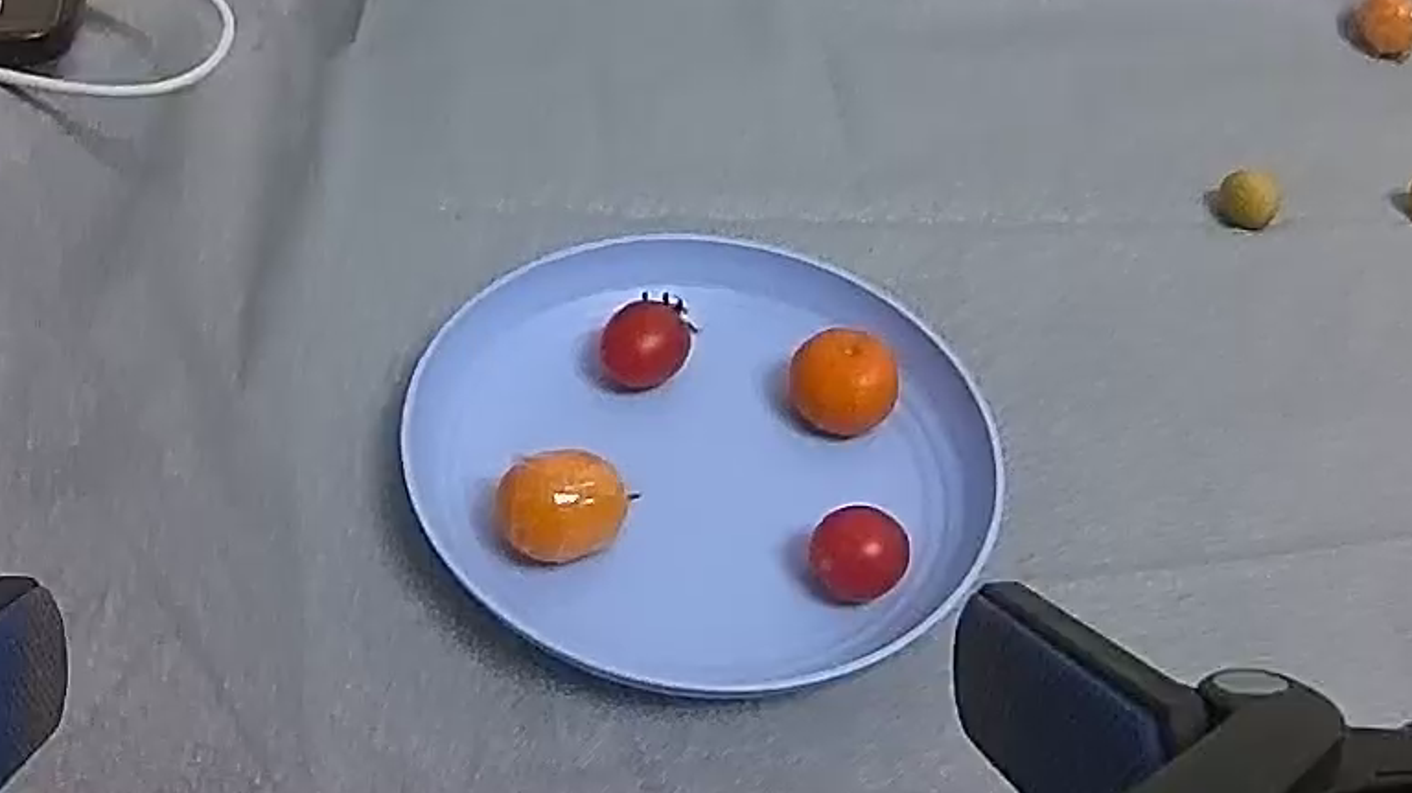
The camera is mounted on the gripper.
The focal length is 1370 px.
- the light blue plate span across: 200 mm
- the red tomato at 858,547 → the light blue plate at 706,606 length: 51 mm
